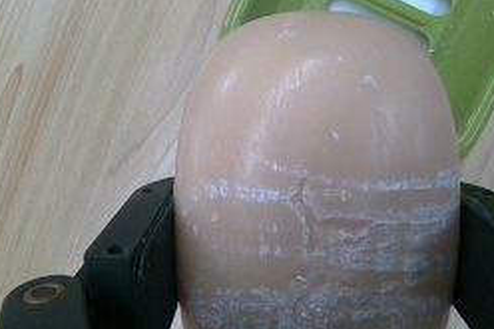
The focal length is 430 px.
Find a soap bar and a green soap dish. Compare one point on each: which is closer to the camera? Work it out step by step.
Soap bar: pixel (317, 178), depth ≈ 7.6 cm
Green soap dish: pixel (473, 6), depth ≈ 15.6 cm
Depths: 7.6 < 15.6
Answer: soap bar
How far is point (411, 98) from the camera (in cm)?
7.9
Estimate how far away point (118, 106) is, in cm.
18.1
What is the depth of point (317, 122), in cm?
7.6
